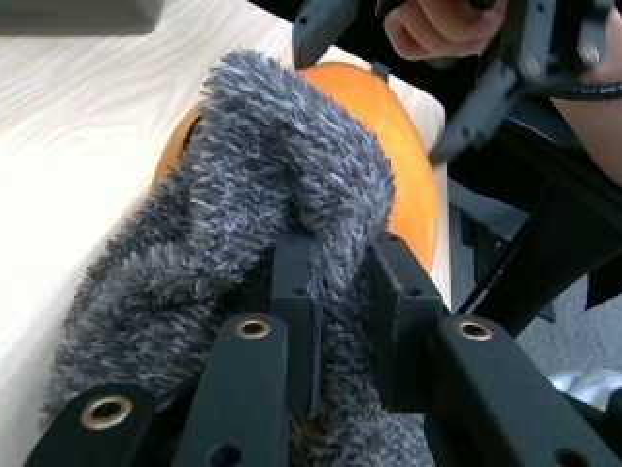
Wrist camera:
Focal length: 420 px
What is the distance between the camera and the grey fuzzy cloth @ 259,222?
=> Roughly 3.3 inches.
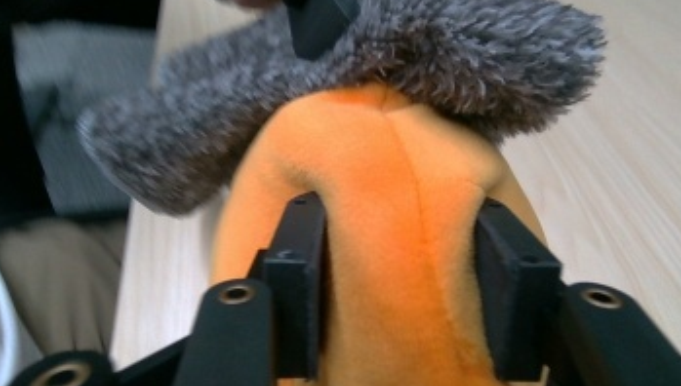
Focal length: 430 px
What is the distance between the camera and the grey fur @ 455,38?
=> Roughly 4.0 inches.
